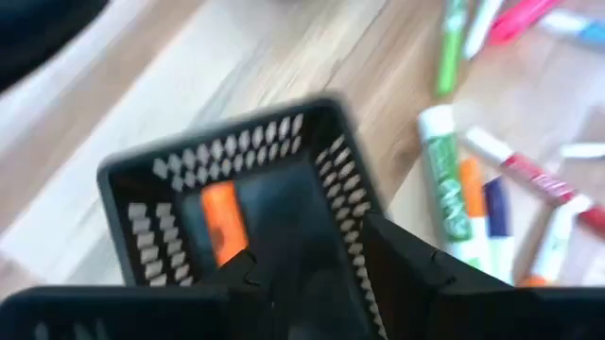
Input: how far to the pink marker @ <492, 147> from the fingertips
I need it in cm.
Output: 14.7 cm
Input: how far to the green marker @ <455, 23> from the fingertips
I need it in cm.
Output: 18.1 cm
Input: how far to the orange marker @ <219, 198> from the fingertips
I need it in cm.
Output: 7.9 cm
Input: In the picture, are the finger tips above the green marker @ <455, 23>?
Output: no
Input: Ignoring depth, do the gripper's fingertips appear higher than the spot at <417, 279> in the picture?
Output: yes
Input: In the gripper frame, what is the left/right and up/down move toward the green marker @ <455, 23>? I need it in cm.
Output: 9.2 cm to the right, 8.1 cm up
